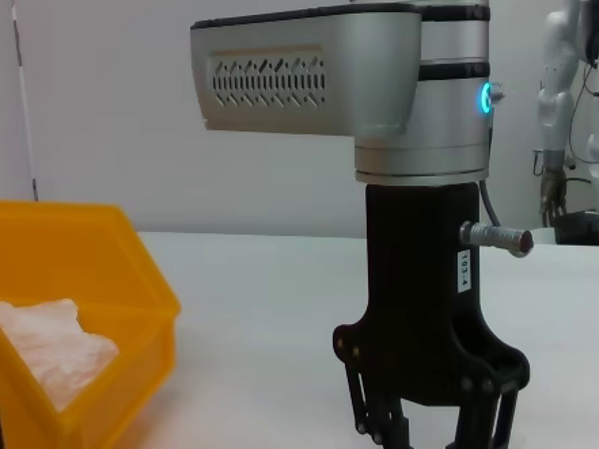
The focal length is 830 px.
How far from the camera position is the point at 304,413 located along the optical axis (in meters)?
0.491

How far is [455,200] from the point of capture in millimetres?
327

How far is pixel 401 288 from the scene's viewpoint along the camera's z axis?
341 mm

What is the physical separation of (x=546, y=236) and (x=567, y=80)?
1.411ft

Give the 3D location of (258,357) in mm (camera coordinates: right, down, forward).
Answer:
(-28, 90, 559)

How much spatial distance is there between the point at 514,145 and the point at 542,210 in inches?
8.26

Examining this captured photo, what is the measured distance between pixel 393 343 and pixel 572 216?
1.947 meters

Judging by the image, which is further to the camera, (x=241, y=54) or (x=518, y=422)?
(x=518, y=422)

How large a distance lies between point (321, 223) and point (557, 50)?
1.676 meters

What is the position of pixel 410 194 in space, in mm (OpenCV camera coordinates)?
(44, -12, 327)

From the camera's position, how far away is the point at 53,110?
816 mm

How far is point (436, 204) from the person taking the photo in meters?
0.325

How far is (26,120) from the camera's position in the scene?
0.822 meters

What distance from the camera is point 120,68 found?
2.604 ft

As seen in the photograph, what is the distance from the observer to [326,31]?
0.947 feet

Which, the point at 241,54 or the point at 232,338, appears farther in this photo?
the point at 232,338

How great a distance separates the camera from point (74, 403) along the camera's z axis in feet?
1.239

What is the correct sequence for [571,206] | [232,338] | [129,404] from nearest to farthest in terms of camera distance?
[129,404] < [232,338] < [571,206]

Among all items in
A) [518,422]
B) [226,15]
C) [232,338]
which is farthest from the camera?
[226,15]

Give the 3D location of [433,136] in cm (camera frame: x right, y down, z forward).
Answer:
(5.1, -3.3, 31.4)

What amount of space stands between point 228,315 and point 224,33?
1.118ft

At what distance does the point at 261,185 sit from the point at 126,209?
143 millimetres

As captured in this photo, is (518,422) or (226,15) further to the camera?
(226,15)
